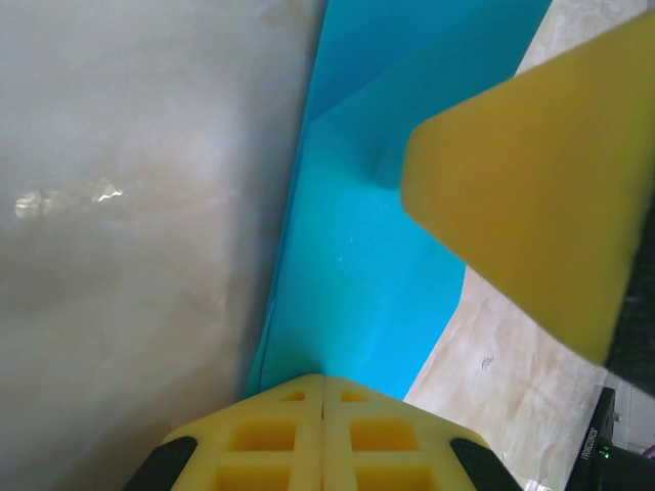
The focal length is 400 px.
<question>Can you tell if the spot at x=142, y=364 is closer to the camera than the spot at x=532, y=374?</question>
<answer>yep</answer>
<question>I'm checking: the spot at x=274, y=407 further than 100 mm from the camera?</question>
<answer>nope</answer>
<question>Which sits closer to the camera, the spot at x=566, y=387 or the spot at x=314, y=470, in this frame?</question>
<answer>spot at x=314, y=470</answer>
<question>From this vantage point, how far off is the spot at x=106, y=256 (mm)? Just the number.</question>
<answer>63</answer>
